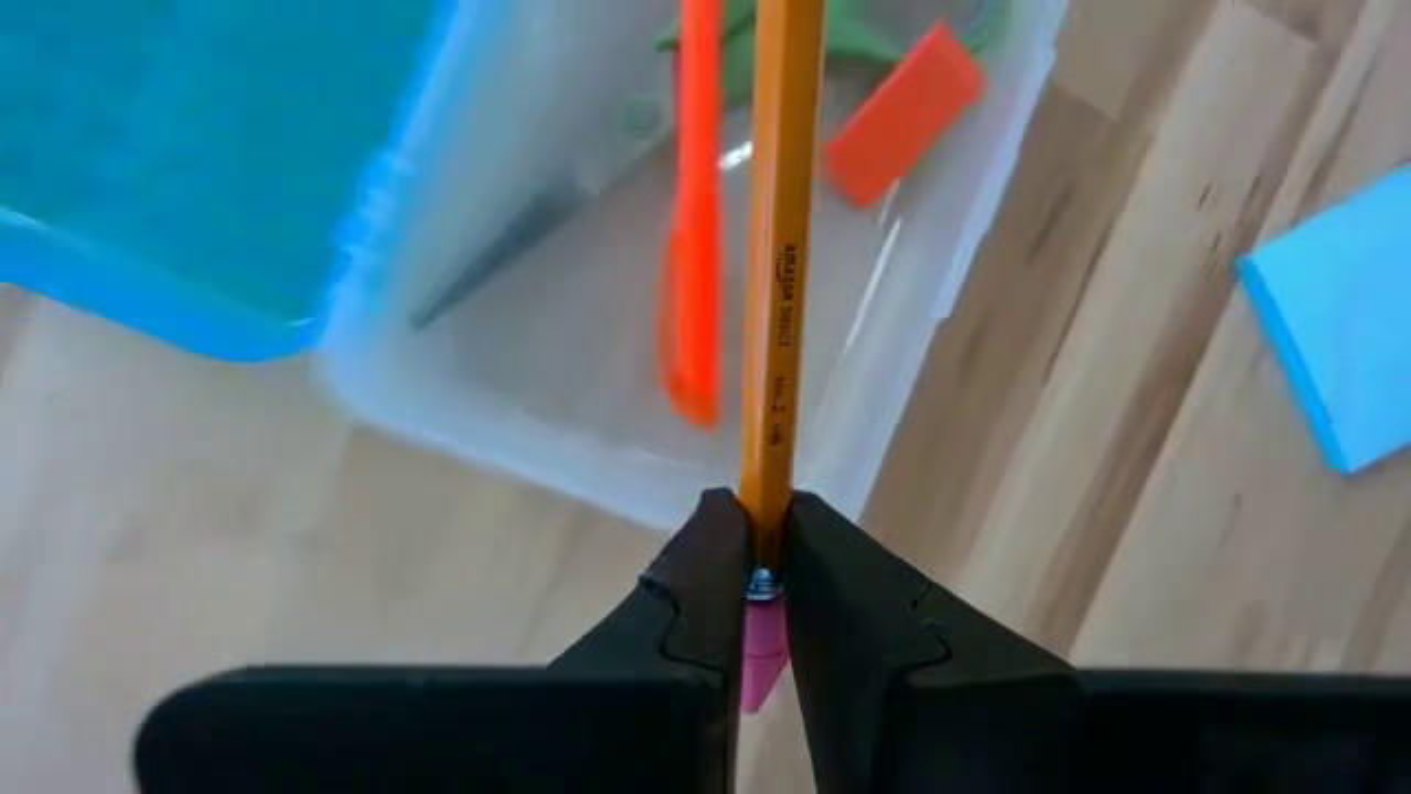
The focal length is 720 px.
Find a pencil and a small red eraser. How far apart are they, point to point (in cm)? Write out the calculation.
Pencil: at (777, 263), depth ≈ 8.5 cm
Small red eraser: at (905, 109), depth ≈ 19.1 cm
Gap in the image plane ≈ 7.6 cm
Depth gap = 19.1 - 8.5 = 10.6 cm
Total distance = sqrt(gap in the image plane^2 + depth gap^2) = sqrt(7.6^2 + 10.6^2) = 13.0 cm
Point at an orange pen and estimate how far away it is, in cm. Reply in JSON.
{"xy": [693, 210], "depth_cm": 18.7}
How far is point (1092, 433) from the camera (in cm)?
21.9
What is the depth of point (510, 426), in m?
0.204
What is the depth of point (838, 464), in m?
0.209
